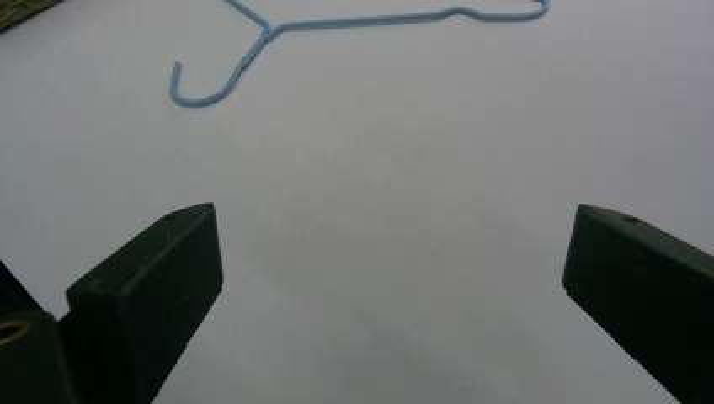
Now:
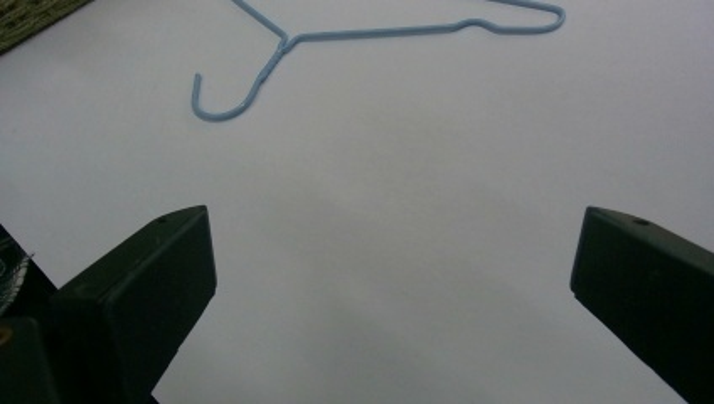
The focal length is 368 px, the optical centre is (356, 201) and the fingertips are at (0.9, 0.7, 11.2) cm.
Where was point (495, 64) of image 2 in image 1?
[481, 50]
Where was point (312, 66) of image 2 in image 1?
[296, 55]
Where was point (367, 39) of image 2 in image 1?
[352, 27]
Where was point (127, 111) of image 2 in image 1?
[103, 99]
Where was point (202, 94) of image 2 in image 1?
[182, 81]
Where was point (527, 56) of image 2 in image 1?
[513, 41]
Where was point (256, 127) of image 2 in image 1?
[238, 113]
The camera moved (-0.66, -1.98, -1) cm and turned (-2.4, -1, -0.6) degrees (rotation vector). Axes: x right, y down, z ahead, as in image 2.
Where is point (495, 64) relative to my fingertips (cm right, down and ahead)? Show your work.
Match in image 1: (481, 50)
Lens distortion: small
Without the rotation = (481, 50) rotated by (2.4, 1, 0.6) degrees = (492, 32)
Shift in y = 32 - 64 = -32 px
Pixels from centre = 32 - 201 = -169 px
Depth = (focal length * move down - pixels from centre * move ahead) / shift = (368 * (-1.98) - (-169) * (-1)) / (-32) = (-728.64 - 169) / (-32) = -897.64 / (-32) = 28.1 cm
Right of the camera ~ 10.8 cm
Down from the camera ~ -10.6 cm
From the fingertips = (right, down, depth) - fingertips = (10.8, -10.6, 28.1) - (0.9, 0.7, 11.2) = (9.9, -11.3, 16.9) cm
Between the fingers? no
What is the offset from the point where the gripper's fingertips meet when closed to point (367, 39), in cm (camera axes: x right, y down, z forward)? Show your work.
Match in image 1: (352, 27)
Lens distortion: small
Without the rotation = (352, 27) rotated by (2.4, 1, 0.6) degrees = (360, 8)
Shift in y = 8 - 39 = -31 px
Pixels from centre = 8 - 201 = -193 px
Depth = (focal length * move down - pixels from centre * move ahead) / shift = (368 * (-1.98) - (-193) * (-1)) / (-31) = (-728.64 - 193) / (-31) = -921.64 / (-31) = 29.7 cm
Right of the camera = (x - centre x) * depth / focal length = (367 - 356) * 29.7 / 368 = 0.9 cm
Down from the camera = (y - centre y) * depth / focal length = (39 - 201) * 29.7 / 368 = -13.1 cm
From the fingertips = (right, down, depth) - fingertips = (0.9, -13.1, 29.7) - (0.9, 0.7, 11.2) = (0.0, -13.8, 18.5) cm
Between the fingers? no
